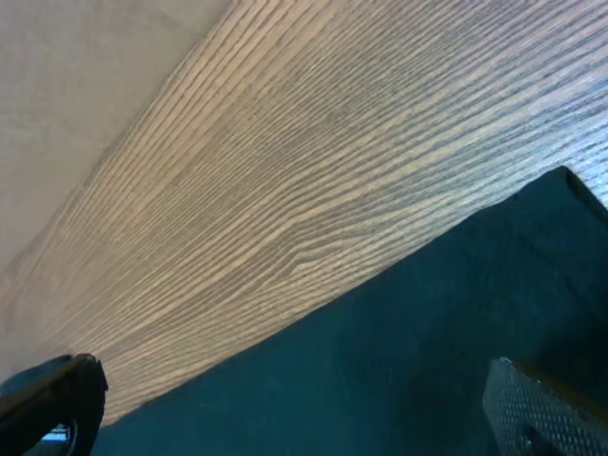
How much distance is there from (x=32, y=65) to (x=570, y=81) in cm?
28.9

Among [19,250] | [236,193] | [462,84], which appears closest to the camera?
[462,84]

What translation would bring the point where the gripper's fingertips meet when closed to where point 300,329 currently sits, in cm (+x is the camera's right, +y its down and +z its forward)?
(0.1, 1.6, 10.8)

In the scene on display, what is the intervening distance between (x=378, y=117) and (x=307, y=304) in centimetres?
9.4

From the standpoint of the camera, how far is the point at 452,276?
0.512 ft

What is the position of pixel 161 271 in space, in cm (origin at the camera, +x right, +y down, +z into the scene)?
(-10.1, 3.1, 28.8)

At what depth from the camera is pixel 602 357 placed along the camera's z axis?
125mm

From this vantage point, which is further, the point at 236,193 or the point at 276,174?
the point at 236,193

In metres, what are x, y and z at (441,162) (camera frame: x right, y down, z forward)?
(0.054, -0.026, 0.163)

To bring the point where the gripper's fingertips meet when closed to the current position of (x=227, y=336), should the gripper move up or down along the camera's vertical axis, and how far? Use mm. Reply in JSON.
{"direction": "down", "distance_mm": 29}

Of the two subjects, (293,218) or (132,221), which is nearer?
(293,218)

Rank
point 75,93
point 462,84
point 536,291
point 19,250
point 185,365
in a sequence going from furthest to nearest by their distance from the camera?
point 19,250 > point 75,93 > point 185,365 > point 462,84 > point 536,291

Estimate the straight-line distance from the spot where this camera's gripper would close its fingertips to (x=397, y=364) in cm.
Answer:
8.6

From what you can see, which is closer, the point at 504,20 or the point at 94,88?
the point at 504,20

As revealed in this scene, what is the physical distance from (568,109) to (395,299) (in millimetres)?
91

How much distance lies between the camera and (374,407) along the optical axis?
6.85 inches

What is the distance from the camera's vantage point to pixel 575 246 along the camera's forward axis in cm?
13.1

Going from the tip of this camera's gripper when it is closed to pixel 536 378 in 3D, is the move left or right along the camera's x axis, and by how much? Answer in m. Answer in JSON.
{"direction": "right", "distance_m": 0.047}

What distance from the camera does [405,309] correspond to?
6.59 inches

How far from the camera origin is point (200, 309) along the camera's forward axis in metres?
0.26

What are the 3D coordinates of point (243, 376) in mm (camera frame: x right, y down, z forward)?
(-33, 82, 226)

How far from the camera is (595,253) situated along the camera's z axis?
12.7 centimetres

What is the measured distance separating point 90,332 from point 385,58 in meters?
0.33

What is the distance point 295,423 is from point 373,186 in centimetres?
12.0

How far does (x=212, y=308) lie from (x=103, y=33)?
182mm

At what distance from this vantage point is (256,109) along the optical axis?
234 millimetres

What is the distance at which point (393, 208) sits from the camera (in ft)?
0.57
